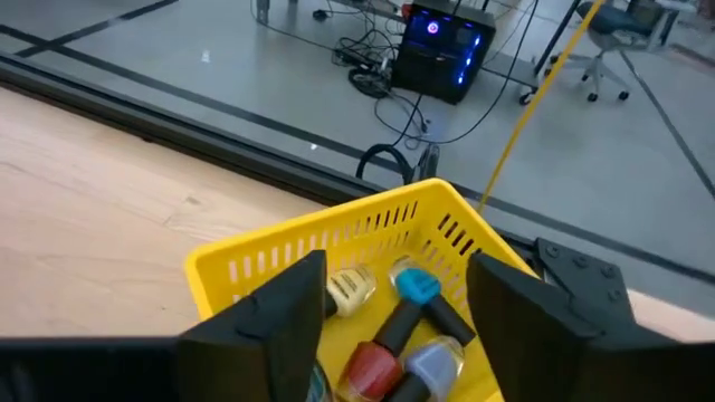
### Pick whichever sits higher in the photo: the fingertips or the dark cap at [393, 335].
In the photo, the fingertips appear higher than the dark cap at [393, 335].

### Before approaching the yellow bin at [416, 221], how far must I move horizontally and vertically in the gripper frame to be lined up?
The sideways and vertical offset from the gripper's axis to the yellow bin at [416, 221] is 1.0 inches to the right and 1.4 inches down.

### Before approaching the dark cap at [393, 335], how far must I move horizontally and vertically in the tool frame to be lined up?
To line the gripper up with the dark cap at [393, 335] in its own frame, it should move 0.3 inches to the right and 3.0 inches down.

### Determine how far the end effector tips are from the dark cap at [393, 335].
The separation between the fingertips and the dark cap at [393, 335] measures 3.7 inches.

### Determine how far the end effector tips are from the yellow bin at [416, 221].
The separation between the fingertips and the yellow bin at [416, 221] measures 4.9 inches.

